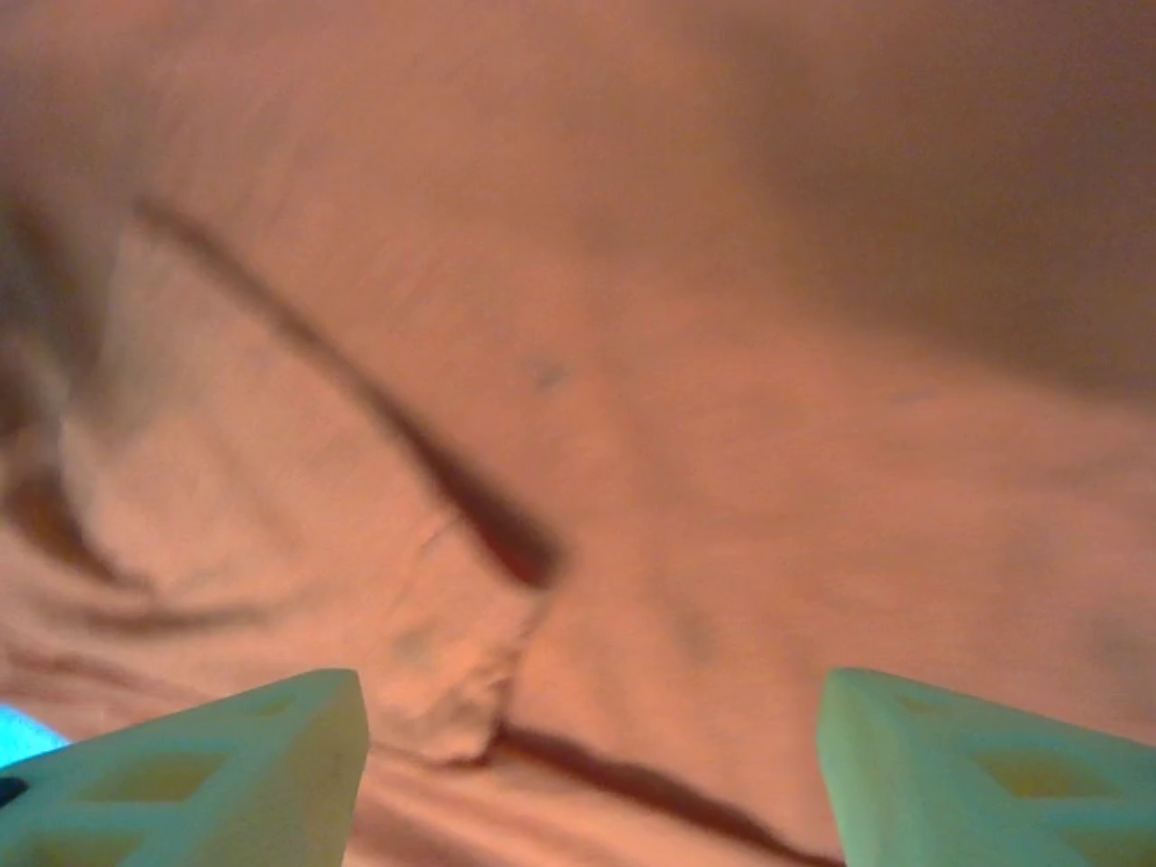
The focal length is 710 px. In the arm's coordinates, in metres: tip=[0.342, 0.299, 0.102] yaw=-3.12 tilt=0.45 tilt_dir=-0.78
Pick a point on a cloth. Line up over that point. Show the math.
Cloth: pixel (620, 369)
Spot straight below the gripper: (701, 534)
Error right in the picture ~ -0.019 m
Error up in the picture ~ 0.039 m
Picture right, in the arm's axes = (cos(yaw), sin(yaw)) = (cos(-3.12), sin(-3.12)) = (-1.000, -0.022)
Picture up, in the arm's axes = (-sin(yaw), cos(yaw)) = (0.022, -1.000)
Move = error right * picture right + error up * picture up = -0.019 * (-1.000, -0.022) + 0.039 * (0.022, -1.000) = (0.020, -0.039) m
Goal = tip + move = (0.342, 0.299) + (0.020, -0.039) = (0.362, 0.260) m
Distance to move = sqrt(0.020**2 + (-0.039)**2) = 0.044 m
Lined up to begin with (within 0.02 m)? 0.044 >= 0.02, so no
